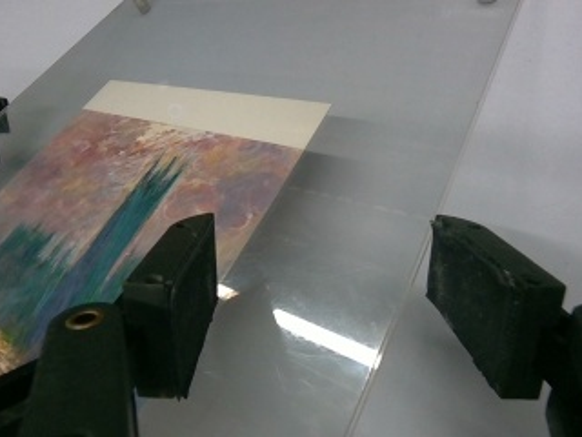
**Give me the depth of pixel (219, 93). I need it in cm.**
It's roughly 16.5cm from the lens.

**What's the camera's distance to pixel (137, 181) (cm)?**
I'd say 14.7cm.

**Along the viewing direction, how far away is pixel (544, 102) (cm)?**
13.7cm, roughly.

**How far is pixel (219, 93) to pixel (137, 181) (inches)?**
2.0in or so.

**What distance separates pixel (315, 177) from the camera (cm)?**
That's 16.1cm.

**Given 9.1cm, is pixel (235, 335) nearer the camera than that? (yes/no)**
no

